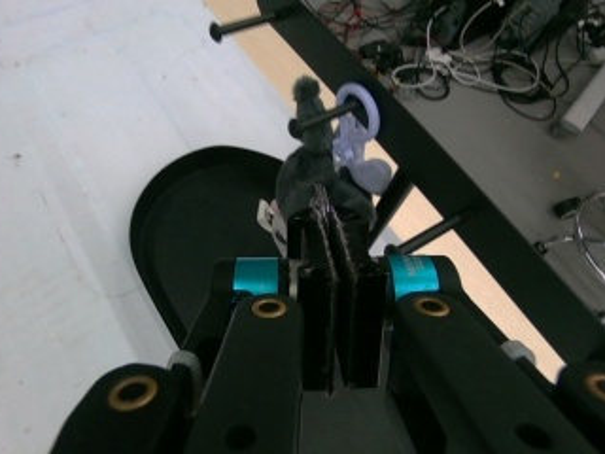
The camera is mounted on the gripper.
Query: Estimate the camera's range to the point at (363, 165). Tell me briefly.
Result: The point at (363, 165) sits 0.219 metres from the camera.
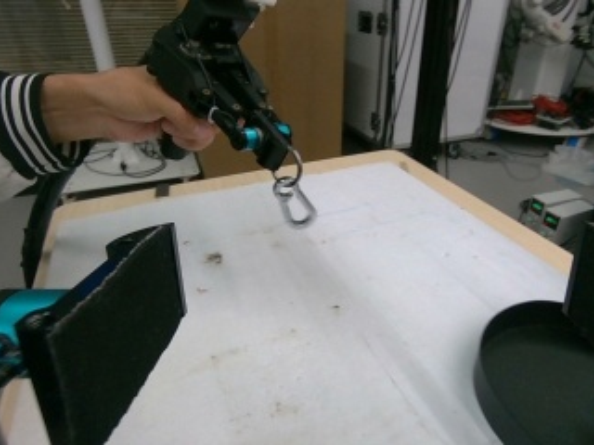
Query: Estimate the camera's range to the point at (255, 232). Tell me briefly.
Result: The point at (255, 232) sits 0.508 metres from the camera.
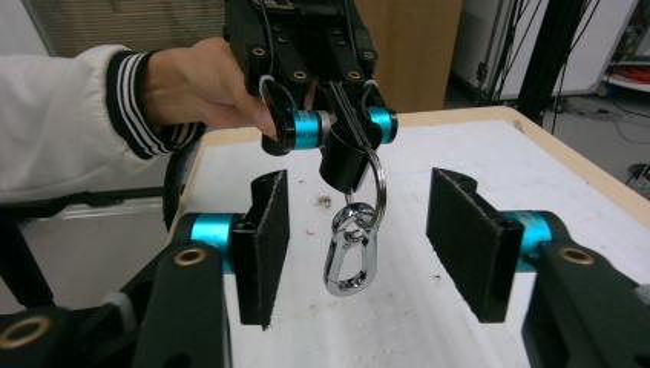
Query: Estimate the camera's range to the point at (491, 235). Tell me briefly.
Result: The point at (491, 235) sits 0.071 metres from the camera.
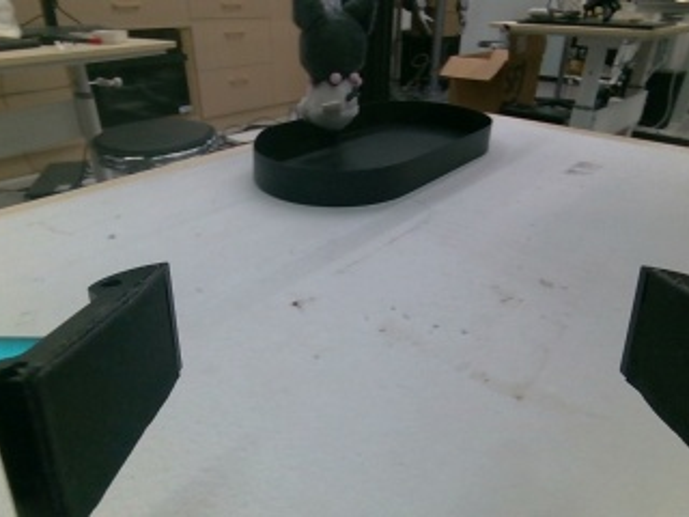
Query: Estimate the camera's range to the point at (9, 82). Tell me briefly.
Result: The point at (9, 82) sits 1.746 metres from the camera.
